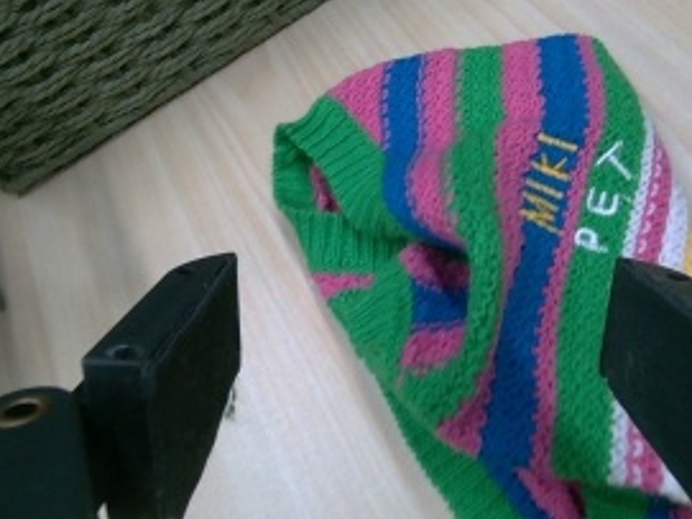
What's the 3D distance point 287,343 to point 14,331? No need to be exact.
14 centimetres.
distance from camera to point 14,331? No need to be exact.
26 centimetres.
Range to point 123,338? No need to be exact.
7 centimetres.
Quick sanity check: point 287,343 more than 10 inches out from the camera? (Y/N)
N.
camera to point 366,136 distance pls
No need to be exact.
21 centimetres.
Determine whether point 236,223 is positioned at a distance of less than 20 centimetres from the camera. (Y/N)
N.
